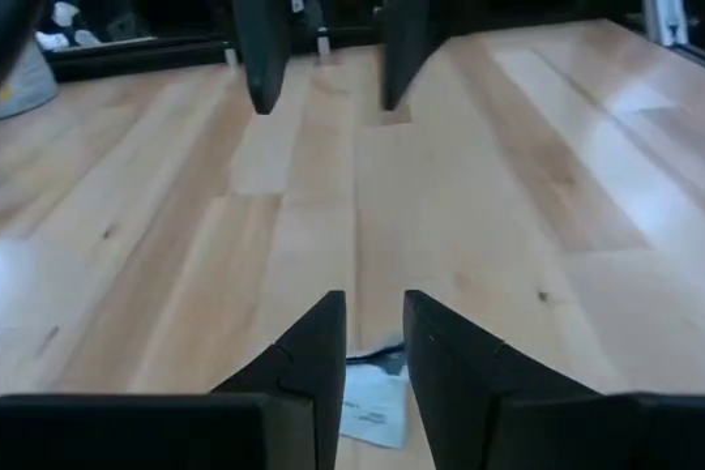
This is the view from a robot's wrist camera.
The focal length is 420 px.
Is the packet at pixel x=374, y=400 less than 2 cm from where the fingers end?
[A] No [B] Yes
[A] No
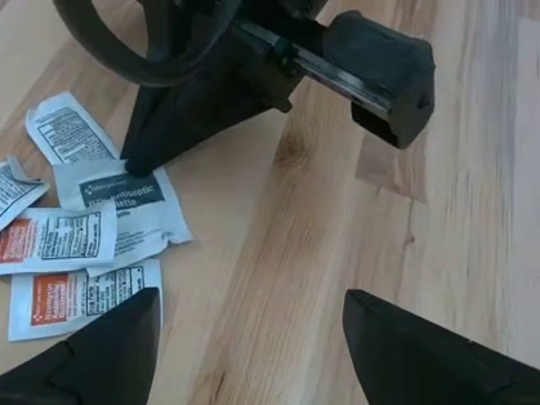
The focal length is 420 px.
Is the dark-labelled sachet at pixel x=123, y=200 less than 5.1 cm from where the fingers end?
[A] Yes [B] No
[B] No
